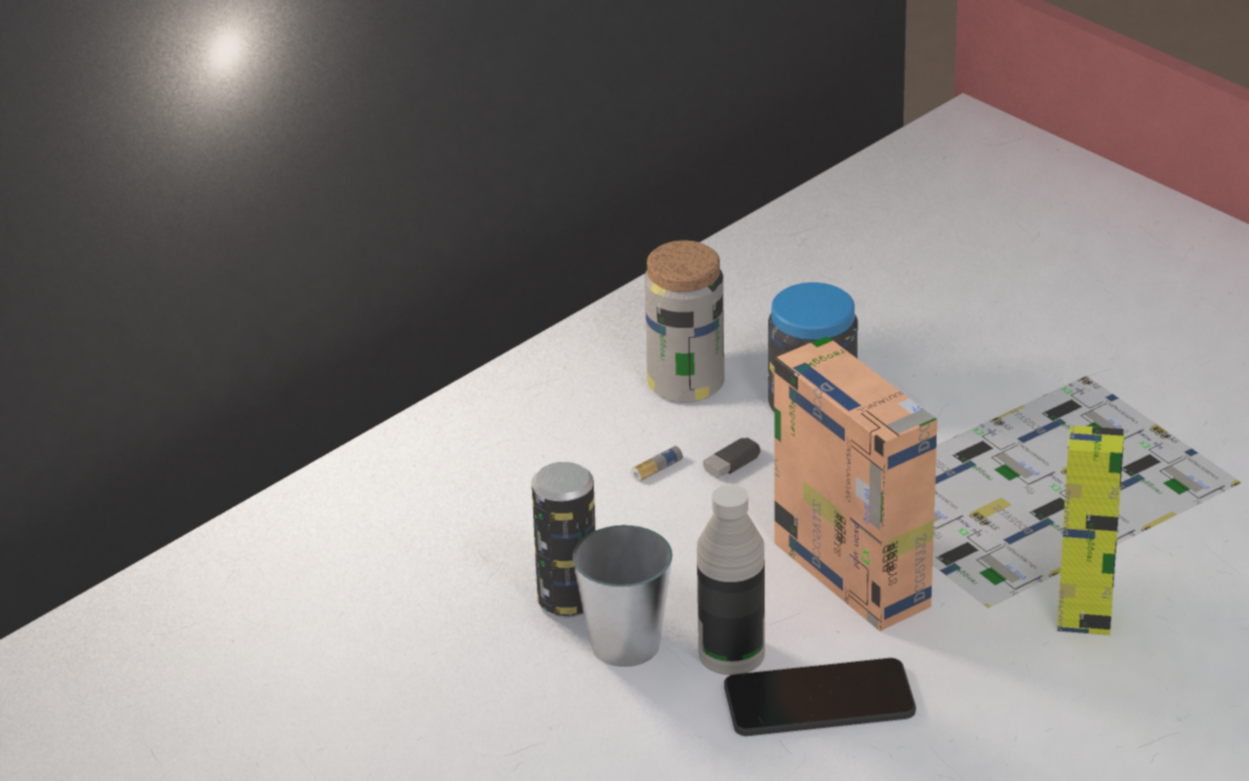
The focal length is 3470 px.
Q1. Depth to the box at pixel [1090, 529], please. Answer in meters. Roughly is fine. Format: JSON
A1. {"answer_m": 2.9}

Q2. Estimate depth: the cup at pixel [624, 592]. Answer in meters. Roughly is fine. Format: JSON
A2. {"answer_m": 2.9}

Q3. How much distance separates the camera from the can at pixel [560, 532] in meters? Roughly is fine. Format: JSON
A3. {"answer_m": 2.9}

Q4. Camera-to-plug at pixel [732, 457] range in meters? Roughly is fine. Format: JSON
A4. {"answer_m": 3.1}

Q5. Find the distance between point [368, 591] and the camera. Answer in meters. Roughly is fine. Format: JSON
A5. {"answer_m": 3.0}

